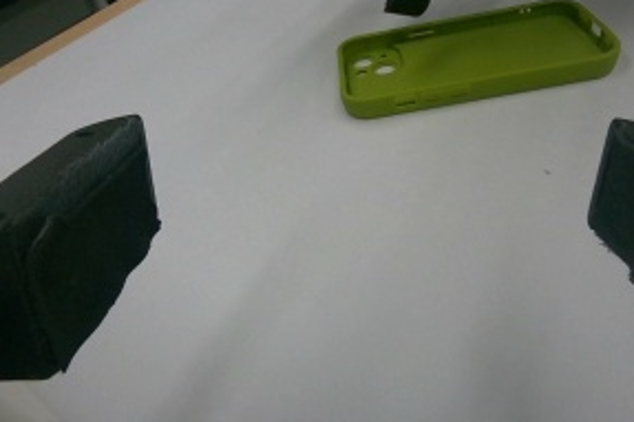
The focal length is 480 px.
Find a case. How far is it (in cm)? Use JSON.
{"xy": [537, 45], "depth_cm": 28.9}
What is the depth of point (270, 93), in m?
0.309
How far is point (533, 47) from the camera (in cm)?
28.8
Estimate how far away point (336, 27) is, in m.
0.364
